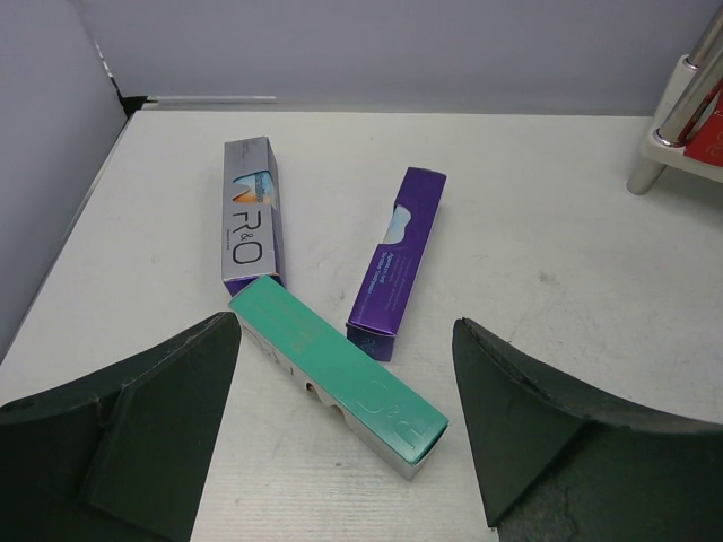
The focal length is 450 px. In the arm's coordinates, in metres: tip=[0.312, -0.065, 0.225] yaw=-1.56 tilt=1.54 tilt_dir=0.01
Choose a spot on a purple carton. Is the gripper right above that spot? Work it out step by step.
Purple carton: at (377, 311)
Spot straight below the gripper: (355, 479)
Error right in the picture: about 0.016 m
Error up in the picture: about 0.110 m
Picture right, in the arm's axes = (cos(yaw), sin(yaw)) = (cos(-1.56), sin(-1.56)) = (0.011, -1.000)
Picture up, in the arm's axes = (-sin(yaw), cos(yaw)) = (1.000, 0.011)
Move = error right * picture right + error up * picture up = 0.016 * (0.011, -1.000) + 0.110 * (1.000, 0.011) = (0.110, -0.015) m
Target = tip + move = (0.312, -0.065) + (0.110, -0.015) = (0.422, -0.080) m
Length of the move = sqrt(0.110^2 + (-0.015)^2) = 0.111 m
Lined up (within 0.02 m)? 0.111 >= 0.02, so no
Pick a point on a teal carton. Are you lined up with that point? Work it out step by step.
Teal carton: at (398, 424)
Spot straight below the gripper: (355, 479)
Error right in the picture: about 0.029 m
Error up in the picture: about 0.024 m
Picture right, in the arm's axes = (cos(yaw), sin(yaw)) = (cos(-1.56), sin(-1.56)) = (0.011, -1.000)
Picture up, in the arm's axes = (-sin(yaw), cos(yaw)) = (1.000, 0.011)
Move = error right * picture right + error up * picture up = 0.029 * (0.011, -1.000) + 0.024 * (1.000, 0.011) = (0.024, -0.029) m
Target = tip + move = (0.312, -0.065) + (0.024, -0.029) = (0.336, -0.094) m
Length of the move = sqrt(0.024^2 + (-0.029)^2) = 0.038 m
Lined up (within 0.02 m)? 0.038 >= 0.02, so no
